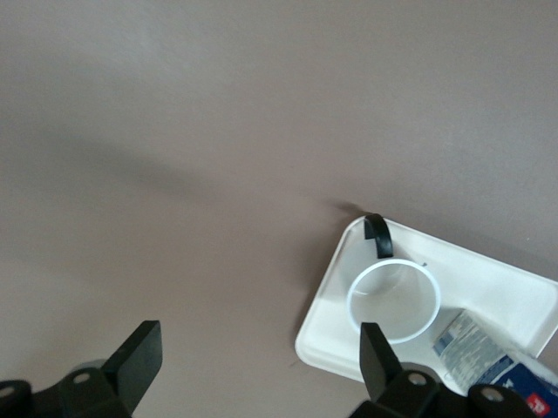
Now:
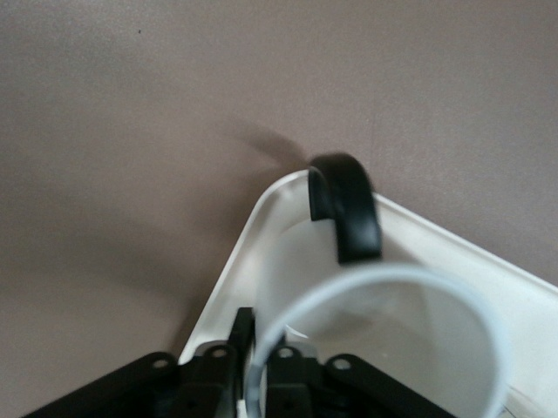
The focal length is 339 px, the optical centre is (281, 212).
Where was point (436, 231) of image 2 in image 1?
[430, 238]
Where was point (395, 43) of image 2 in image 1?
[398, 157]
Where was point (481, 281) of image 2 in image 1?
[459, 262]
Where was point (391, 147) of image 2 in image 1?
[401, 201]
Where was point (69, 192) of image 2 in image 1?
[261, 235]
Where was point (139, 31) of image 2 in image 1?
[288, 168]
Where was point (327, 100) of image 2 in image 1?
[369, 185]
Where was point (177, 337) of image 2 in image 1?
[307, 297]
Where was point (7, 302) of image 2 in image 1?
[235, 284]
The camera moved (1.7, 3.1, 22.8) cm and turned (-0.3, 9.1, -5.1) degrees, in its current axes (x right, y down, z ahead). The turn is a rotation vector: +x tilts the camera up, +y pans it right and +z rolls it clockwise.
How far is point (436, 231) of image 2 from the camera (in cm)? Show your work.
Match in image 1: (430, 238)
Lens distortion: small
Without the rotation = (430, 238) rotated by (0.3, -9.1, 5.1) degrees = (367, 245)
Parallax in x = 367 − 436 = -69 px
Pixels from centre = 367 − 281 = 86 px
Depth = (focal length × move right − pixels from centre × move ahead) / parallax = (339 × 1.7 − 86 × 22.8) / (-69) = (576.3 − 1960.8) / (-69) = -1384.5 / (-69) = 20.1 cm
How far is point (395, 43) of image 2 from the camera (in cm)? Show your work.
Match in image 1: (398, 157)
Lens distortion: small
Without the rotation = (398, 157) rotated by (0.3, -9.1, 5.1) degrees = (345, 165)
Parallax in y = 165 − 43 = 122 px
Pixels from centre = 165 − 212 = -47 px
Depth = (focal length × move down − pixels from centre × move ahead) / parallax = (339 × 3.1 − (-47) × 22.8) / 122 = (1050.9 − (-1071.6)) / 122 = 2122.5 / 122 = 17.4 cm
